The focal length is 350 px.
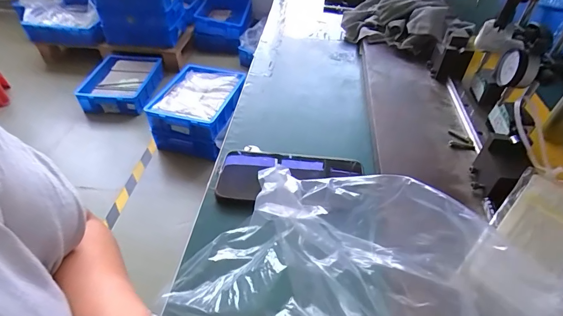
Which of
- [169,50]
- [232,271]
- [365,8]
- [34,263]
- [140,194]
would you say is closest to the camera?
[34,263]

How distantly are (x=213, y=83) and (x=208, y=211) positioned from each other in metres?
1.362

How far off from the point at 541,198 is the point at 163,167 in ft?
4.671

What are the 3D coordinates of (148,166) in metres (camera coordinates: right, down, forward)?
(-0.568, 0.038, 1.486)

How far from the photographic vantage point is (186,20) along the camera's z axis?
2265 millimetres

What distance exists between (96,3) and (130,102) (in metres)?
0.791

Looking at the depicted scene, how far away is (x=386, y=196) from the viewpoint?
0.227 metres

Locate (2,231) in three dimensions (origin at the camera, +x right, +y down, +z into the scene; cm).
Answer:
(-16.6, 4.4, 20.7)

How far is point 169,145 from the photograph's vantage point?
1.546 m

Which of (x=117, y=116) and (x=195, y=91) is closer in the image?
(x=195, y=91)

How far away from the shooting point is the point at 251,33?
2147 millimetres

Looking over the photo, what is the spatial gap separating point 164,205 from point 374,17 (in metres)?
1.014

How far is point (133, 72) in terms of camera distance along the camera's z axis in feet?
6.155

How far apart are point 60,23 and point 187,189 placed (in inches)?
57.78

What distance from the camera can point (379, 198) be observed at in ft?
0.750

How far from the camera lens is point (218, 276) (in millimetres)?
292

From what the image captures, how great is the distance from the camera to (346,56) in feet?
2.052

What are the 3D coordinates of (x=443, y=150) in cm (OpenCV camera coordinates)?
(19.6, -0.9, 41.9)

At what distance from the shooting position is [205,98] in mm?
1534

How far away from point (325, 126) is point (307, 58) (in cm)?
20.4

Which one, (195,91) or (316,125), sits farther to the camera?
(195,91)

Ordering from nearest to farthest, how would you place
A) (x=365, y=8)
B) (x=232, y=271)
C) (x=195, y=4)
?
(x=232, y=271)
(x=365, y=8)
(x=195, y=4)
